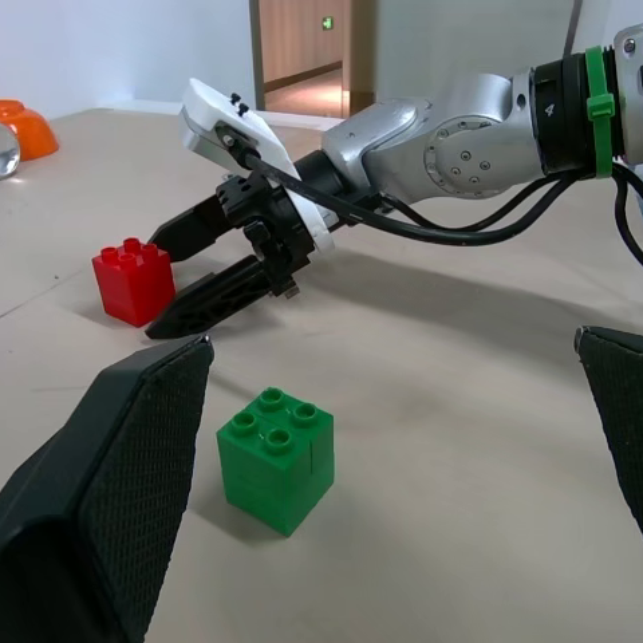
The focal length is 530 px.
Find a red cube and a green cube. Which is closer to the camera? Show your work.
Red cube: at (133, 271), depth ≈ 28.6 cm
Green cube: at (276, 448), depth ≈ 17.6 cm
Depths: 17.6 < 28.6
Answer: green cube
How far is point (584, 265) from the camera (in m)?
0.38
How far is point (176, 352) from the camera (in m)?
0.09
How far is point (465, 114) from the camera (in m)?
0.27
